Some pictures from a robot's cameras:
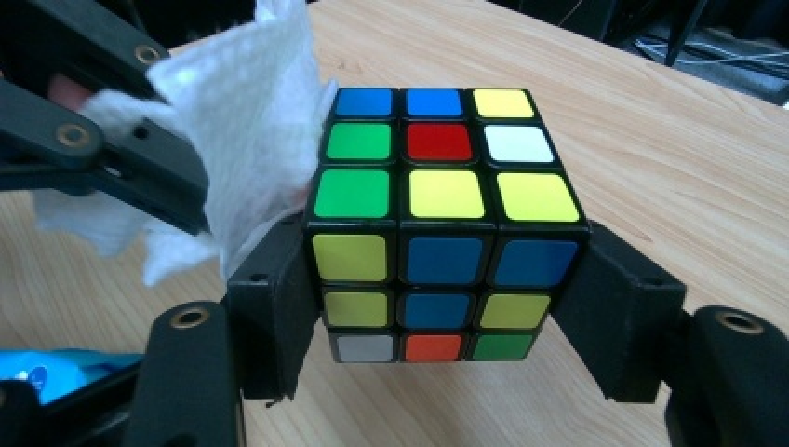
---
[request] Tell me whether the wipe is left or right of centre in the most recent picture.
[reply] left
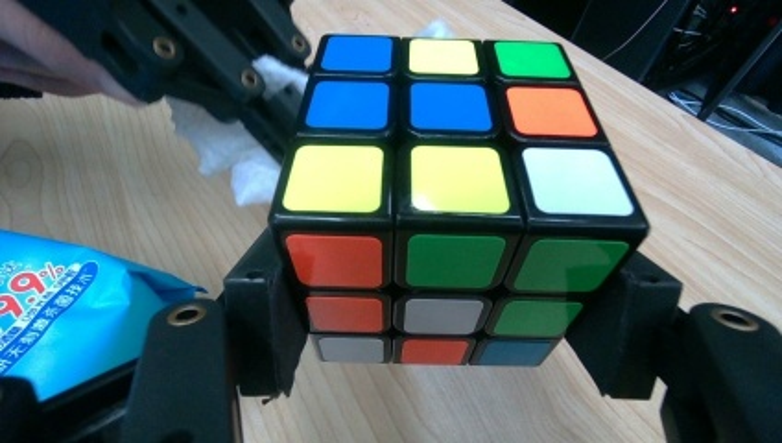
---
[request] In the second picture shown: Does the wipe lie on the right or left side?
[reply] left
